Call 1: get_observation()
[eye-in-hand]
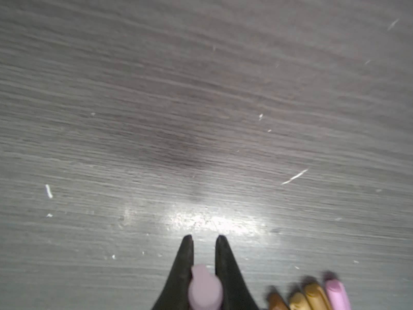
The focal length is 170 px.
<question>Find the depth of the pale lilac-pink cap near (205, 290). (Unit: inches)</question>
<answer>2.5</answer>
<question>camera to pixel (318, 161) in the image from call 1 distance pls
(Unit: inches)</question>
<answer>5.7</answer>
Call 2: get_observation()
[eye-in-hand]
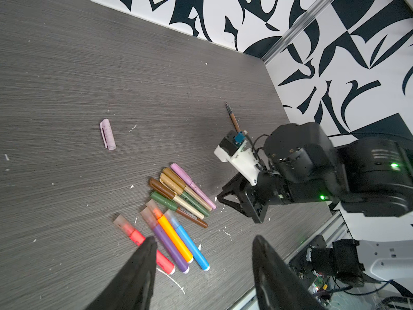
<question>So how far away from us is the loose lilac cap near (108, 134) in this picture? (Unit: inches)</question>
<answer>12.7</answer>
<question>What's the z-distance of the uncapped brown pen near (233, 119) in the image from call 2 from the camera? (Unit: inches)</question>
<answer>21.7</answer>
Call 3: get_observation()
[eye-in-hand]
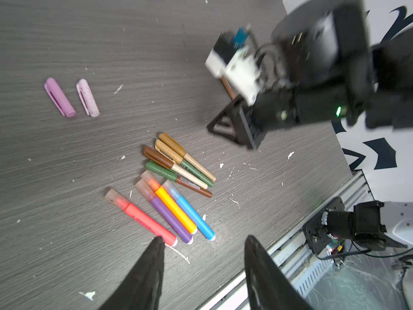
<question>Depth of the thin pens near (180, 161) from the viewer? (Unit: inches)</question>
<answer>12.6</answer>
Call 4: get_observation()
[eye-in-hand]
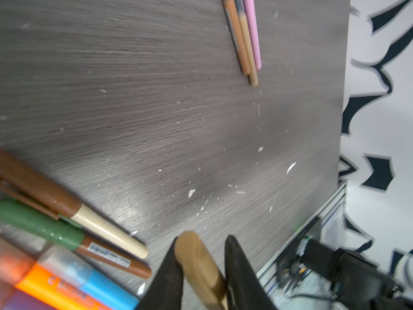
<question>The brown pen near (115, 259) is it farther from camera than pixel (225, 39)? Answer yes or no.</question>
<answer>No</answer>
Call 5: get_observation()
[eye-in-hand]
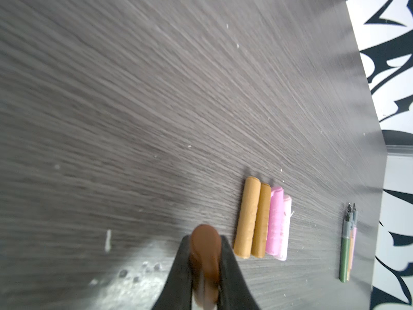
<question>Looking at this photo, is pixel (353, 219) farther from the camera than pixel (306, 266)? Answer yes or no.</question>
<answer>Yes</answer>
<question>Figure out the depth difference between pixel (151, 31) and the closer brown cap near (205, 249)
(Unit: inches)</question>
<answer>1.0</answer>
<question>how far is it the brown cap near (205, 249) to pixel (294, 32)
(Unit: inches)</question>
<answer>8.6</answer>
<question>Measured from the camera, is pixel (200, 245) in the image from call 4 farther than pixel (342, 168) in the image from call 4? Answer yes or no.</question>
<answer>No</answer>
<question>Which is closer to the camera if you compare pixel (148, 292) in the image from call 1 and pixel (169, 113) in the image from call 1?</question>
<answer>pixel (169, 113) in the image from call 1</answer>
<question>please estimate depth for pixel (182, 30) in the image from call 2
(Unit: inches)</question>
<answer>23.8</answer>
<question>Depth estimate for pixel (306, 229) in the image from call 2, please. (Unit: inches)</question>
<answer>22.6</answer>
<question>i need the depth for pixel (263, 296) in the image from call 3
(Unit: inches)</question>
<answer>2.8</answer>
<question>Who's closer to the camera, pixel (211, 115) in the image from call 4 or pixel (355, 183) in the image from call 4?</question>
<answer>pixel (211, 115) in the image from call 4</answer>
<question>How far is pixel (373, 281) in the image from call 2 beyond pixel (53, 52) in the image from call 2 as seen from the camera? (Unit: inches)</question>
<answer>2.8</answer>
